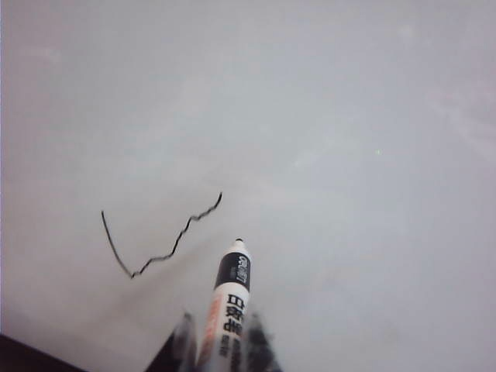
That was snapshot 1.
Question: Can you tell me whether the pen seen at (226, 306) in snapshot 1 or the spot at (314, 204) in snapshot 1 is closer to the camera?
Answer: The pen seen at (226, 306) in snapshot 1.

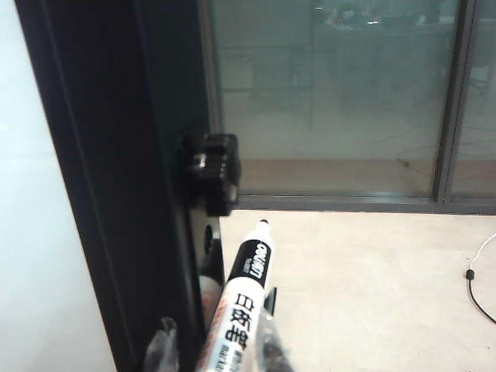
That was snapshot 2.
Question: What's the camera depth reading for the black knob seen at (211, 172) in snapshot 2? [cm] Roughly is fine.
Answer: Approx. 9 cm.

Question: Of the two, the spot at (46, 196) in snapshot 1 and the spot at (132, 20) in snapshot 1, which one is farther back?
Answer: The spot at (46, 196) in snapshot 1.

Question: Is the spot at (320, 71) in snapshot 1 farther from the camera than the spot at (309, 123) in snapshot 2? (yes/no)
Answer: No.

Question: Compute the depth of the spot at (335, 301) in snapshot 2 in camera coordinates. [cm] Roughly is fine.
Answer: Approx. 129 cm.

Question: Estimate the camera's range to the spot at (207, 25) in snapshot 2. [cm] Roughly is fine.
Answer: Approx. 159 cm.

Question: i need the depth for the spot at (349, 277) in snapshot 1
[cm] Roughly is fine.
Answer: Approx. 24 cm.

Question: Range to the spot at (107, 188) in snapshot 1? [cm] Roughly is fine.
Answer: Approx. 30 cm.

